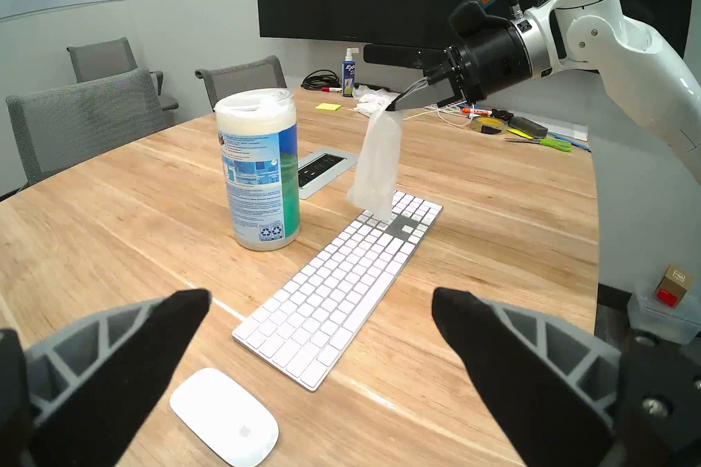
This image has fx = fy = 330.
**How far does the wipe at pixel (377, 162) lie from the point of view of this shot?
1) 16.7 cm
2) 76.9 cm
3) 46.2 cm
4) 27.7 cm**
3)

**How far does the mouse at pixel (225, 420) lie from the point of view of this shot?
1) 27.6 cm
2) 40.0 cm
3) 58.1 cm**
1)

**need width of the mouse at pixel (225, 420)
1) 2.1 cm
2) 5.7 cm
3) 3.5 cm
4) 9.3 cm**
2)

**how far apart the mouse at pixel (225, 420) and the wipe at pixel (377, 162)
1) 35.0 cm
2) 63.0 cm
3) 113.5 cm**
1)

